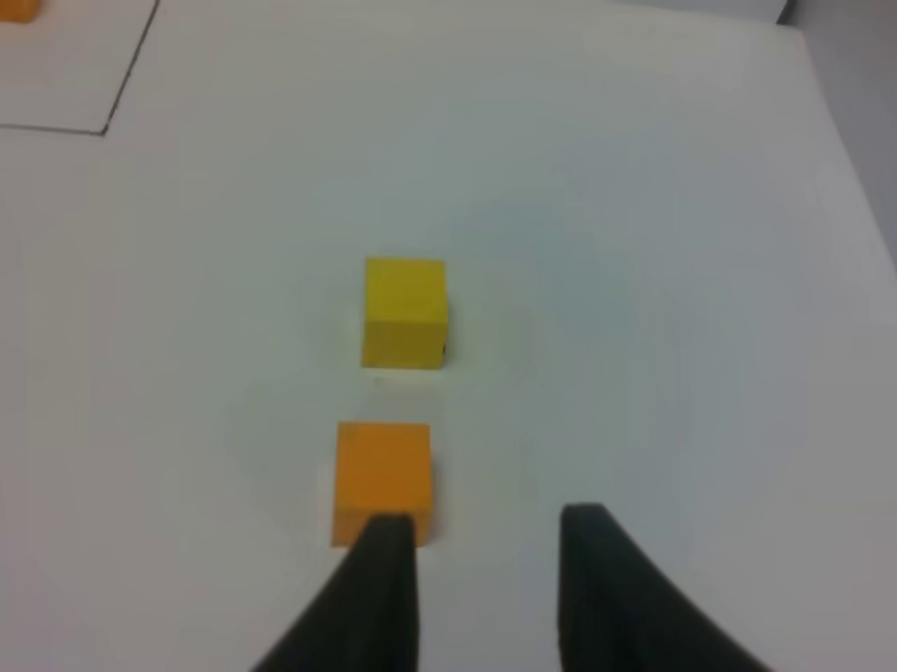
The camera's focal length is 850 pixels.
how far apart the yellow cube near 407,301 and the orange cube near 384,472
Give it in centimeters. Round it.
Around 9 centimeters

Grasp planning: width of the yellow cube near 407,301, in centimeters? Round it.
Around 4 centimeters

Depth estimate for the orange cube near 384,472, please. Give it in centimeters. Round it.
Around 35 centimeters

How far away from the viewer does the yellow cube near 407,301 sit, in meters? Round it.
Around 0.41 meters

